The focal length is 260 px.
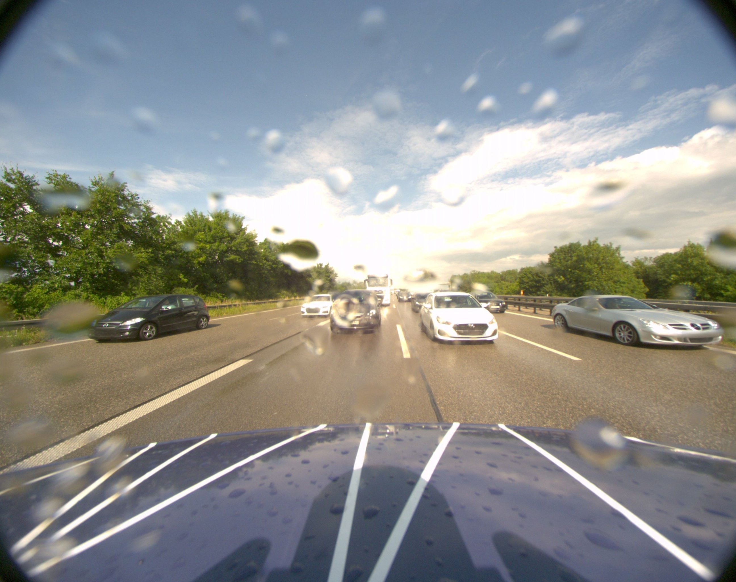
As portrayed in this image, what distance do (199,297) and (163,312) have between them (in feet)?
41.2

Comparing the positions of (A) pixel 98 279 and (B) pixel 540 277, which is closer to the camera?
(A) pixel 98 279

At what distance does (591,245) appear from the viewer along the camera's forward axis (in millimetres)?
44955

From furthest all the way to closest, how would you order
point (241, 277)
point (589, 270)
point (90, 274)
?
point (589, 270) → point (241, 277) → point (90, 274)

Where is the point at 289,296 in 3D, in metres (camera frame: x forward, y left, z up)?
(38.80, 11.95, -0.42)

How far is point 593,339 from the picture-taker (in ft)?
26.8

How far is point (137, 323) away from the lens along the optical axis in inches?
338

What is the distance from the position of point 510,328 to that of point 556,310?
1.81 m

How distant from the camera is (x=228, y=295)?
26802mm

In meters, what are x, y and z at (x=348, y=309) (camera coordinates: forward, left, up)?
(9.55, 0.76, -0.56)

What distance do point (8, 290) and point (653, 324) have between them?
2406 centimetres

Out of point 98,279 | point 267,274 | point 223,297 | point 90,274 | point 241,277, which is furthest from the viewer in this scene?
point 267,274

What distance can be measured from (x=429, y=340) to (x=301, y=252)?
4064cm

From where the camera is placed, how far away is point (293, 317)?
1734 centimetres

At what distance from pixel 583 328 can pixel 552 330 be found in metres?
1.49

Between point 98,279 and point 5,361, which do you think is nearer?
point 5,361

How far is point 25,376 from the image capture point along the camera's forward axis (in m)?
5.44

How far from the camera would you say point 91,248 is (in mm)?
14300

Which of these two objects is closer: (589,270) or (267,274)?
(267,274)

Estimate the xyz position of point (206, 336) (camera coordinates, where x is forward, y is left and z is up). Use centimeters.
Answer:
(1016, 639, -166)

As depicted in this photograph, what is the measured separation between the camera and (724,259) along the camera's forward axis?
2782 centimetres

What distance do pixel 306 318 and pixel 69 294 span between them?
1242cm

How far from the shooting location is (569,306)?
9.09 meters
